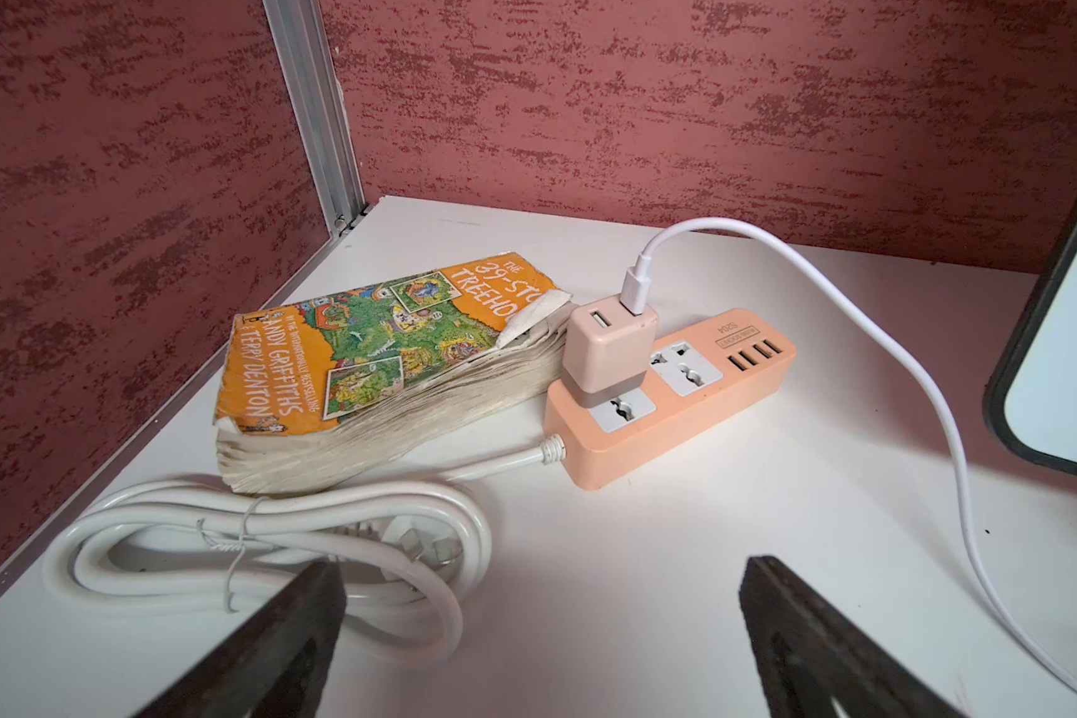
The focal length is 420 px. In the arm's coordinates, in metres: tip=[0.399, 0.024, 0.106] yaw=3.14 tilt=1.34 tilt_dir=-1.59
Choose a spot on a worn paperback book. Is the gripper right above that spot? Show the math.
Worn paperback book: pixel (363, 350)
Where the gripper would land: (527, 698)
Error right in the image ≈ -0.100 m
Error up in the image ≈ 0.144 m
Image right, in the arm's axes = (cos(yaw), sin(yaw)) = (cos(3.14), sin(3.14)) = (-1.000, 0.002)
Image up, in the arm's axes = (-sin(yaw), cos(yaw)) = (-0.002, -1.000)
Move = error right * image right + error up * image up = -0.100 * (-1.000, 0.002) + 0.144 * (-0.002, -1.000) = (0.100, -0.144) m
Goal = tip + move = (0.399, 0.024) + (0.100, -0.144) = (0.499, -0.120) m
Length of the move = sqrt(0.100^2 + (-0.144)^2) = 0.175 m
Lined up (within 0.02 m)? 0.175 >= 0.02, so no
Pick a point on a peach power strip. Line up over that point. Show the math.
Peach power strip: pixel (674, 415)
Where the gripper would land: (527, 698)
Error right in the image ≈ 0.074 m
Error up in the image ≈ 0.105 m
Image right, in the arm's axes = (cos(yaw), sin(yaw)) = (cos(3.14), sin(3.14)) = (-1.000, 0.002)
Image up, in the arm's axes = (-sin(yaw), cos(yaw)) = (-0.002, -1.000)
Move = error right * image right + error up * image up = 0.074 * (-1.000, 0.002) + 0.105 * (-0.002, -1.000) = (-0.074, -0.105) m
Goal = tip + move = (0.399, 0.024) + (-0.074, -0.105) = (0.325, -0.081) m
Length of the move = sqrt((-0.074)^2 + (-0.105)^2) = 0.128 m
Lined up to begin with (within 0.02 m)? 0.128 >= 0.02, so no
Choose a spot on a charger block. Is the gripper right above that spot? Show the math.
Charger block: pixel (610, 350)
Where the gripper would land: (527, 698)
Error right in the image ≈ 0.034 m
Error up in the image ≈ 0.107 m
Image right, in the arm's axes = (cos(yaw), sin(yaw)) = (cos(3.14), sin(3.14)) = (-1.000, 0.002)
Image up, in the arm's axes = (-sin(yaw), cos(yaw)) = (-0.002, -1.000)
Move = error right * image right + error up * image up = 0.034 * (-1.000, 0.002) + 0.107 * (-0.002, -1.000) = (-0.034, -0.107) m
Goal = tip + move = (0.399, 0.024) + (-0.034, -0.107) = (0.365, -0.083) m
Length of the move = sqrt((-0.034)^2 + (-0.107)^2) = 0.112 m
Lined up (within 0.02 m)? 0.112 >= 0.02, so no
